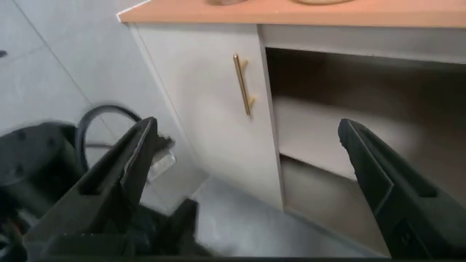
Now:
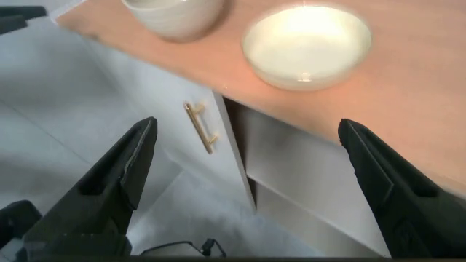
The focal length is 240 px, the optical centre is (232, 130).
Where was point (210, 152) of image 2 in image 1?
[249, 115]
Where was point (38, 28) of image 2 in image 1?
[107, 23]
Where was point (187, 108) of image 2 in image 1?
[235, 59]
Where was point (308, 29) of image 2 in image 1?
out of view
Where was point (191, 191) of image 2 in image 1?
[216, 198]
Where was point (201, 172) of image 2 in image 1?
[229, 168]
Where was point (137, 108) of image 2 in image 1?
[174, 101]
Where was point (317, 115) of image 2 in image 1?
[355, 12]
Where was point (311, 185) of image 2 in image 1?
[342, 153]
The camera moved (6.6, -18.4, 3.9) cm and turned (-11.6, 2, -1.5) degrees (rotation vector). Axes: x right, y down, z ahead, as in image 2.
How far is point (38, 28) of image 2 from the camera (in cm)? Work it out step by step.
Same point in image 1: (107, 23)
Lens distortion: small
Corrected for the turn = (107, 23) rotated by (11.6, -2, 1.5) degrees = (83, -49)
Parallax in y = -49 − 28 = -77 px
Pixels from centre = -49 − 130 = -179 px
Depth = (focal length × move down − pixels from centre × move ahead) ÷ parallax = (240 × (-18.4) − (-179) × 3.9) ÷ (-77) = (-4416 − (-698.1)) ÷ (-77) = -3717.9 ÷ (-77) = 48.3 cm
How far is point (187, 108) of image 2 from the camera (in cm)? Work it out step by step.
Same point in image 1: (235, 59)
Lens distortion: small
Corrected for the turn = (235, 59) rotated by (11.6, -2, 1.5) degrees = (229, 2)
Parallax in y = 2 − 108 = -106 px
Pixels from centre = 2 − 130 = -128 px
Depth = (focal length × move down − pixels from centre × move ahead) ÷ parallax = (240 × (-18.4) − (-128) × 3.9) ÷ (-106) = (-4416 − (-499.2)) ÷ (-106) = -3916.8 ÷ (-106) = 37.0 cm
